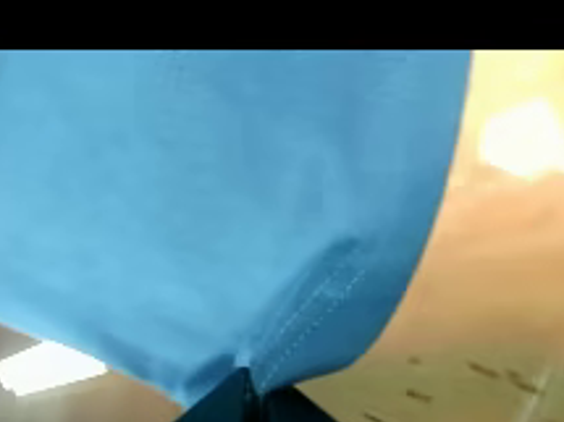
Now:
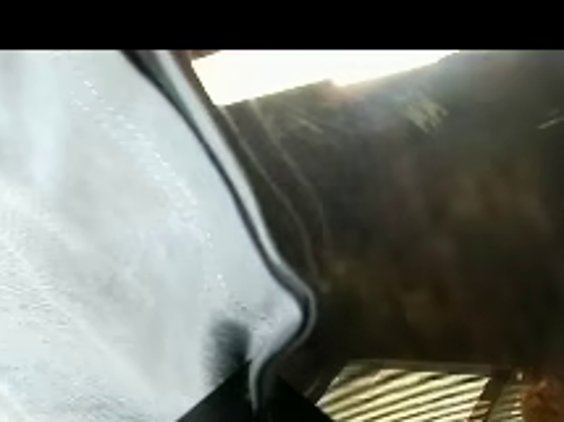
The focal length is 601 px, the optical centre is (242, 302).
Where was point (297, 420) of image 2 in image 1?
on the gripper
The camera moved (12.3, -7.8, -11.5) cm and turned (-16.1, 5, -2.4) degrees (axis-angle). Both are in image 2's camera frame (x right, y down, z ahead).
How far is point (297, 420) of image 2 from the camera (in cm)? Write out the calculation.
Same point in image 1: it moves with the camera, so can't triangulate
Depth by eye ≈ 15.5 cm
